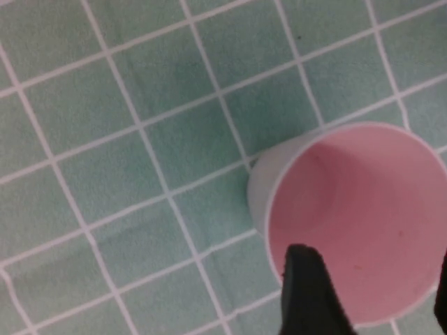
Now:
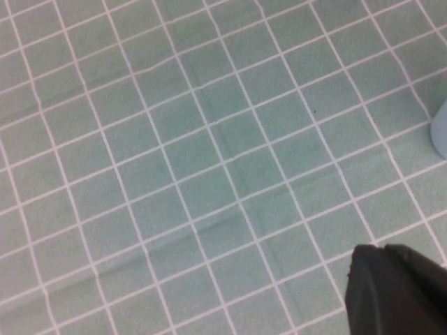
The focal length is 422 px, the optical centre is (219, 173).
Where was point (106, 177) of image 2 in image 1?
out of view
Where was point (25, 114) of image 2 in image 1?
out of view
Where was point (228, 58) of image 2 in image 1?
out of view
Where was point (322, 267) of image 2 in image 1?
hidden
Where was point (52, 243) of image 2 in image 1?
out of view
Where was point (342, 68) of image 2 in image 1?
out of view
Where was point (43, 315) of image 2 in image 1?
out of view
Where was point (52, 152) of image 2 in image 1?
out of view
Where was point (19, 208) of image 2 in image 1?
out of view
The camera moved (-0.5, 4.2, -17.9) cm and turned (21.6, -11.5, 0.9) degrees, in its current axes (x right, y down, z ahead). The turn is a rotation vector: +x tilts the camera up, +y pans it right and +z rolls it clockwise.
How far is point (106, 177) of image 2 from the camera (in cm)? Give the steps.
Same point in image 1: out of view, so can't triangulate
Depth ~ 40.8 cm
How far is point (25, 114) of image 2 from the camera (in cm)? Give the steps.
Same point in image 1: out of view, so can't triangulate
Depth ~ 43.7 cm
